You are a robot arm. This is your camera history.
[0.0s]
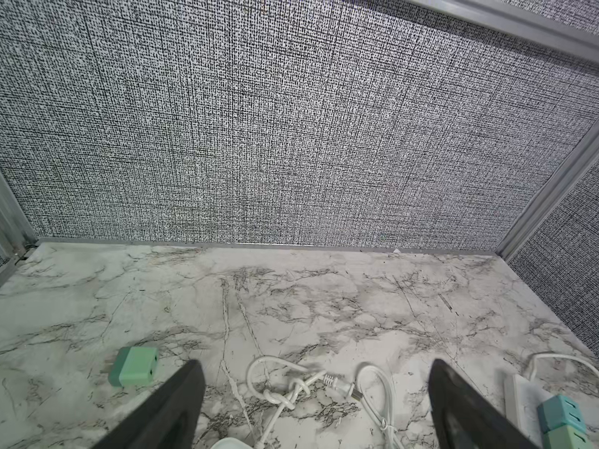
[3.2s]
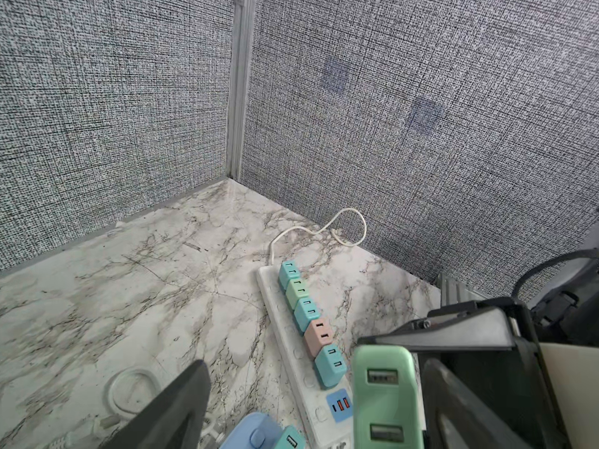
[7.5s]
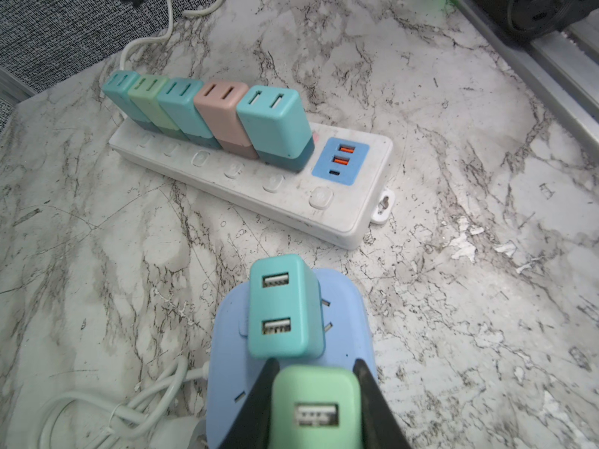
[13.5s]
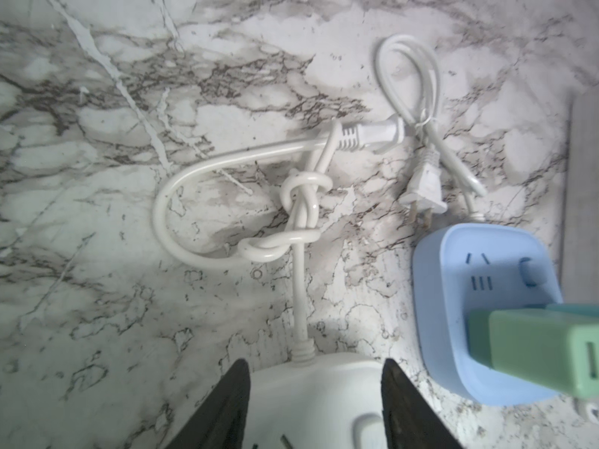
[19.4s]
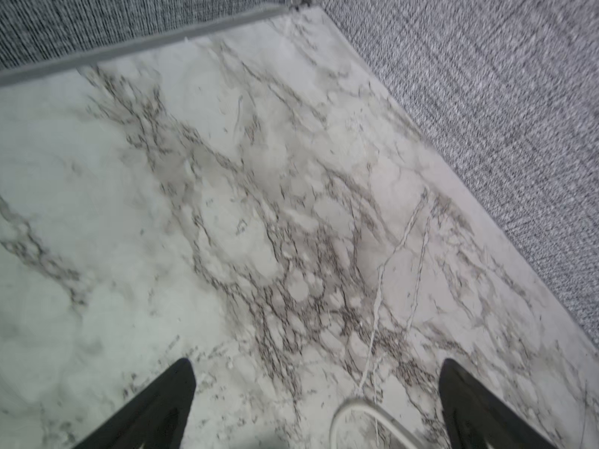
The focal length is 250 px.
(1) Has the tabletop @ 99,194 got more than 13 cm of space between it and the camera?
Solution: yes
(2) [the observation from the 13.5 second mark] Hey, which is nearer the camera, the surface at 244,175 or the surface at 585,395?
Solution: the surface at 585,395
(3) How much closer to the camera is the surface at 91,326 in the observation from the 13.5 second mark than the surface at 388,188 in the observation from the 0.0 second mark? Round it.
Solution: 45 cm
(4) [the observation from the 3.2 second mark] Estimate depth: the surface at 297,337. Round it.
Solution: 41 cm
